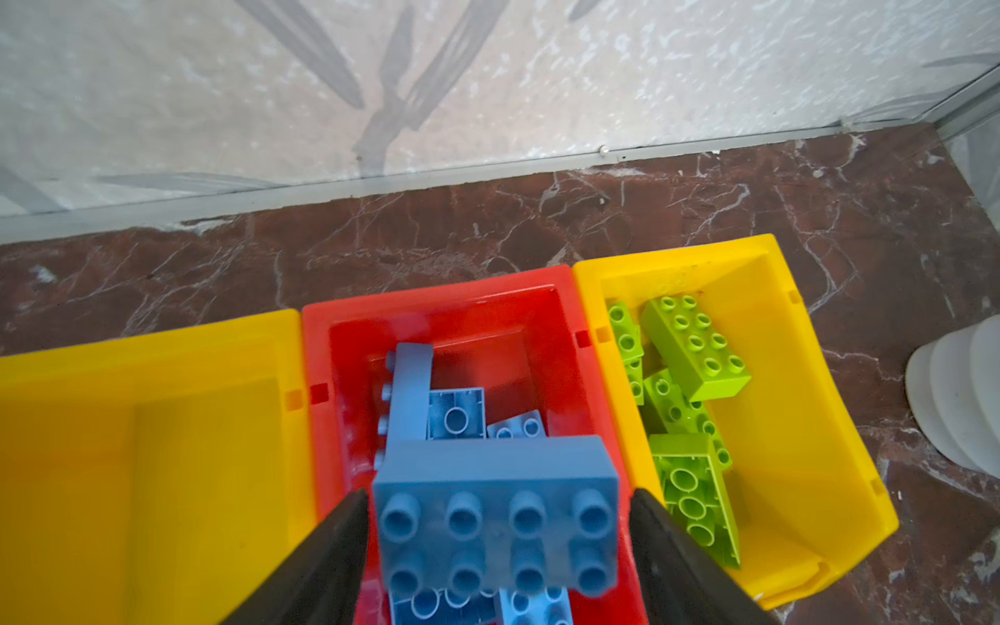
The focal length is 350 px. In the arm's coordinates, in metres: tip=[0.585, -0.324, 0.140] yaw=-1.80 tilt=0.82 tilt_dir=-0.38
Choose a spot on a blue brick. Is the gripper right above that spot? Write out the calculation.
Blue brick: at (494, 519)
Where the gripper would land: (498, 508)
Error right in the image ≈ -0.003 m
Error up in the image ≈ 0.000 m
Image right, in the arm's axes = (cos(yaw), sin(yaw)) = (cos(-1.80), sin(-1.80)) = (-0.227, -0.974)
Image up, in the arm's axes = (-sin(yaw), cos(yaw)) = (0.974, -0.227)
Move = error right · image right + error up · image up = -0.003 · (-0.227, -0.974) + 0.000 · (0.974, -0.227) = (0.001, 0.003) m
Goal = tip + move = (0.585, -0.324) + (0.001, 0.003) = (0.586, -0.321) m
Distance to move = √(0.001² + 0.003²) = 0.003 m
Lined up (within 0.02 m)? 0.003 < 0.02, so yes
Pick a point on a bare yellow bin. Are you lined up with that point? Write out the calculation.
Bare yellow bin: at (162, 347)
Where the gripper would land: (498, 508)
Error right in the image ≈ -0.121 m
Error up in the image ≈ 0.049 m
Image right, in the arm's axes = (cos(yaw), sin(yaw)) = (cos(-1.80), sin(-1.80)) = (-0.227, -0.974)
Image up, in the arm's axes = (-sin(yaw), cos(yaw)) = (0.974, -0.227)
Move = error right · image right + error up · image up = -0.121 · (-0.227, -0.974) + 0.049 · (0.974, -0.227) = (0.075, 0.107) m
Goal = tip + move = (0.585, -0.324) + (0.075, 0.107) = (0.660, -0.217) m
Distance to move = √(0.075² + 0.107²) = 0.131 m
Lined up (within 0.02 m)? 0.131 ≥ 0.02, so no
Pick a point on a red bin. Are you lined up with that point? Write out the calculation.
Red bin: at (433, 296)
Where the gripper would land: (498, 508)
Error right in the image ≈ -0.022 m
Error up in the image ≈ 0.072 m
Image right, in the arm's axes = (cos(yaw), sin(yaw)) = (cos(-1.80), sin(-1.80)) = (-0.227, -0.974)
Image up, in the arm's axes = (-sin(yaw), cos(yaw)) = (0.974, -0.227)
Move = error right · image right + error up · image up = -0.022 · (-0.227, -0.974) + 0.072 · (0.974, -0.227) = (0.075, 0.005) m
Goal = tip + move = (0.585, -0.324) + (0.075, 0.005) = (0.660, -0.319) m
Distance to move = √(0.075² + 0.005²) = 0.075 m
Lined up (within 0.02 m)? 0.075 ≥ 0.02, so no
